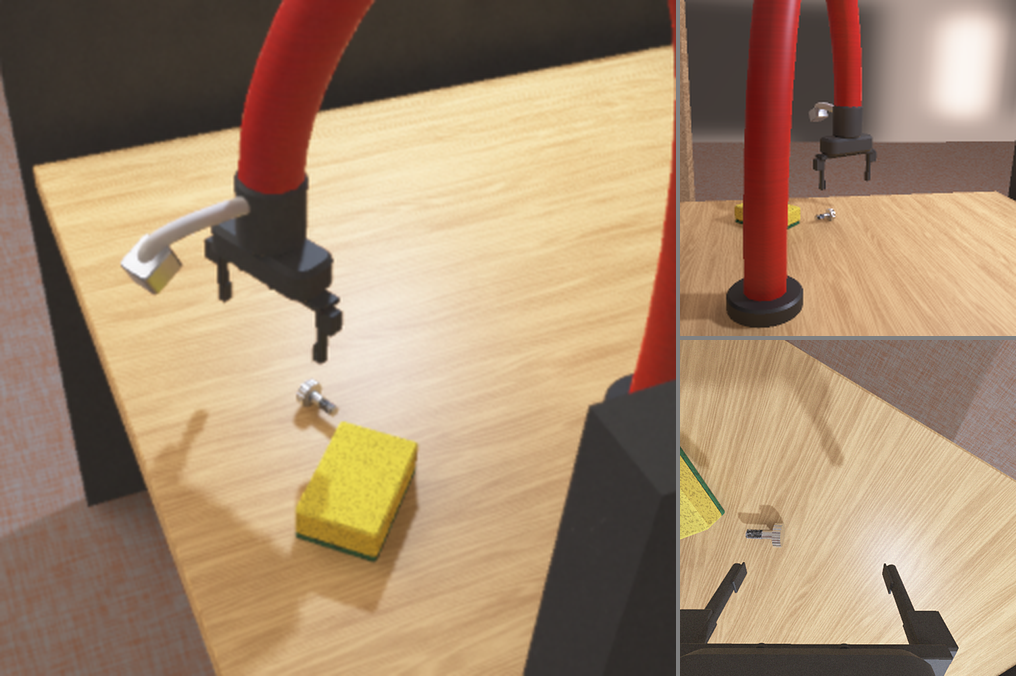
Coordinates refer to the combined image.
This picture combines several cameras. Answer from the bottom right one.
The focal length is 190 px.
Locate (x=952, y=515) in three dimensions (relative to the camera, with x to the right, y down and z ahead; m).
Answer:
(0.108, 0.008, 0.213)

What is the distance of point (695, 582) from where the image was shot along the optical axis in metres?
0.218

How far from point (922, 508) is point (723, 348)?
0.707 feet

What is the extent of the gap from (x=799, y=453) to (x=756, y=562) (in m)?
0.138

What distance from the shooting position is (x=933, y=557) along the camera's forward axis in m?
0.237

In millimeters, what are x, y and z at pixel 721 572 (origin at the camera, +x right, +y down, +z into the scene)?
(-151, 77, 215)

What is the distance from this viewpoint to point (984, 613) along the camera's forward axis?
0.951 ft

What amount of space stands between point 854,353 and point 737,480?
2.289ft

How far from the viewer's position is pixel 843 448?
0.561 ft

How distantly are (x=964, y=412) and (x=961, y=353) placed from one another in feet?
0.622

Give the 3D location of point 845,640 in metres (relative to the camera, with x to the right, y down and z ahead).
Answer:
(-0.006, 0.200, 0.291)

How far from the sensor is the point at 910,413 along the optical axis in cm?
75.4

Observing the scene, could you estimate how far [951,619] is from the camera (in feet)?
0.951

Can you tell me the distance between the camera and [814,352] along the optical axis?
634mm

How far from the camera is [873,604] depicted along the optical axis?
0.262 m

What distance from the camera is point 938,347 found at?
675 mm

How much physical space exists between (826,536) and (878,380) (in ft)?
2.282
